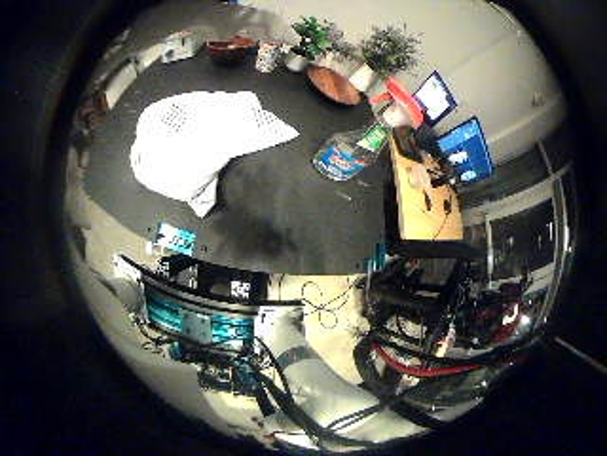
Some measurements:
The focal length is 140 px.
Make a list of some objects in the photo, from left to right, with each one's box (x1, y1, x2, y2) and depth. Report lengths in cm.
1. brown wooden bowl: [307, 65, 362, 106]; 51.6 cm
2. clear spray bottle: [313, 78, 423, 180]; 31.0 cm
3. wooden desk: [391, 139, 463, 241]; 58.2 cm

